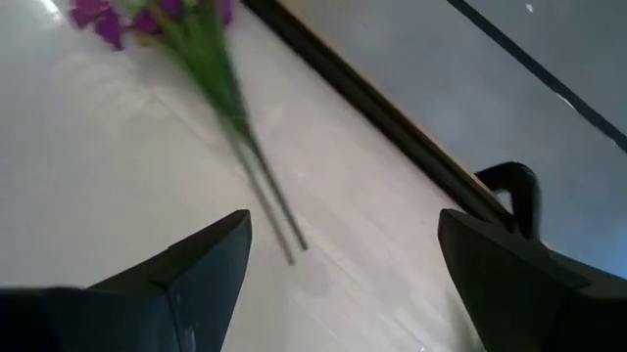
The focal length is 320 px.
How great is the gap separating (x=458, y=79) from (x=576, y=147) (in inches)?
25.37

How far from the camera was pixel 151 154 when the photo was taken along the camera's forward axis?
281mm

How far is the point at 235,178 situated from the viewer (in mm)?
287

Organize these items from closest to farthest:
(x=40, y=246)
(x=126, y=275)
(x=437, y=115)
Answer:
1. (x=126, y=275)
2. (x=40, y=246)
3. (x=437, y=115)

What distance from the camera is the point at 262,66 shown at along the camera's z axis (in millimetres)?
321

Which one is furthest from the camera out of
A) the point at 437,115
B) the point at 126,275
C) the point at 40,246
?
the point at 437,115

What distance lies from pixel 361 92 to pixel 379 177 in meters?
0.09

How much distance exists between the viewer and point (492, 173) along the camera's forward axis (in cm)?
31.5

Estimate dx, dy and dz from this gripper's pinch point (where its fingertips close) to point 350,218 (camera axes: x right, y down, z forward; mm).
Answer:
(25, 23, 184)

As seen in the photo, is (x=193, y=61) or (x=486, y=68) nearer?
(x=193, y=61)

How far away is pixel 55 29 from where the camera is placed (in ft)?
0.97

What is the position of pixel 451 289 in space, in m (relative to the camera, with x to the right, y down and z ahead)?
(0.128, 0.107, 0.289)

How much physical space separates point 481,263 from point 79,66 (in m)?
0.35

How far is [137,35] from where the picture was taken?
0.30 m

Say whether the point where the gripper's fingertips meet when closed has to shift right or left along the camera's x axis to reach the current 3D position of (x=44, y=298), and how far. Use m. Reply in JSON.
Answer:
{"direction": "left", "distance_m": 0.041}

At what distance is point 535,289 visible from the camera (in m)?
0.07

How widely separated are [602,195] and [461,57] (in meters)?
0.90

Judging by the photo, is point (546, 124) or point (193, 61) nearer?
point (193, 61)

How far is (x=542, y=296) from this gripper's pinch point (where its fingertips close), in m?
0.06

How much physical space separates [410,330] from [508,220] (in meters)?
0.14

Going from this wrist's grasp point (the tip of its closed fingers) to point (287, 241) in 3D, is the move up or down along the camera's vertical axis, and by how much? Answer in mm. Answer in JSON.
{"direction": "down", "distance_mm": 41}

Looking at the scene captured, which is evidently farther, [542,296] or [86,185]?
[86,185]

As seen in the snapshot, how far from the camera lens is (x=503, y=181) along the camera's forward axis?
309 millimetres

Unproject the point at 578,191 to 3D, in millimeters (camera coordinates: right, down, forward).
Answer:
(1207, 80, 1420)

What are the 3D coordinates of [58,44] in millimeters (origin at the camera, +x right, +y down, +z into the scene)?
(-237, -121, 293)

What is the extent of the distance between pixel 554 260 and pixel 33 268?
327 millimetres

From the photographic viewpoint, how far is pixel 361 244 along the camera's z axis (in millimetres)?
288
